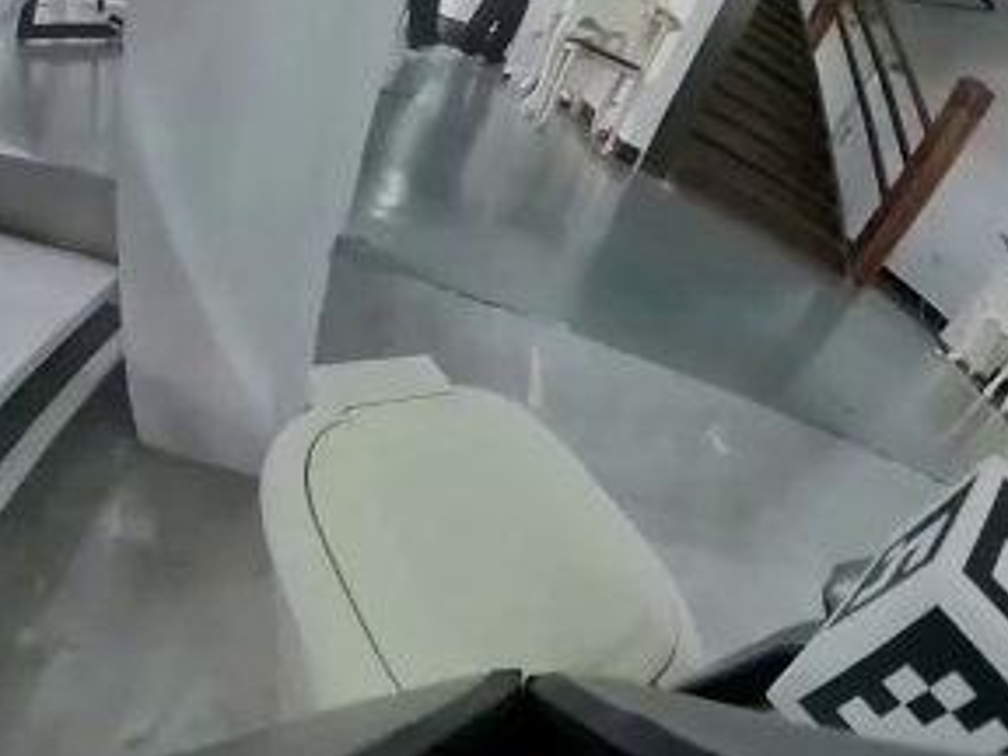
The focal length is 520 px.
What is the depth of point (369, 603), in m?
0.259
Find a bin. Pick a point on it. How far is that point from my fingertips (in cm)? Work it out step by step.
Where the fingertips would meet: at (561, 663), depth ≈ 11.0 cm
Bin: at (442, 554), depth ≈ 29.1 cm
Ahead = object depth − fingertip depth = 29.1 − 11.0 = 18.1 cm
Right of the fingertips ≈ -5.5 cm
Down from the fingertips ≈ 2.2 cm
Straight-line distance = √(ahead² + right² + down²) = √(18.1² + (-5.5)² + 2.2²) = 19.0 cm
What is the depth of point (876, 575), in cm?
15.8
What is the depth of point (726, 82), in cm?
280.5
